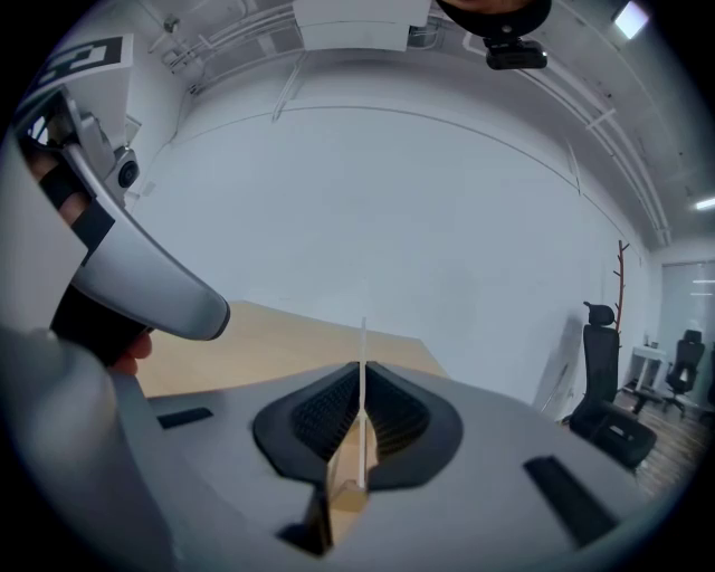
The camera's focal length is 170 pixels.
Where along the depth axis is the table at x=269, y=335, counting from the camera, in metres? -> 0.508 metres
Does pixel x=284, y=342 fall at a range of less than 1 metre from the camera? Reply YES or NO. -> YES
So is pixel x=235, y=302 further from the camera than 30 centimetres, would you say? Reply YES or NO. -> YES
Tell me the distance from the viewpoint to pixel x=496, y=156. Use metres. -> 0.761 metres
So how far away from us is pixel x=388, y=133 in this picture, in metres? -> 0.795 metres
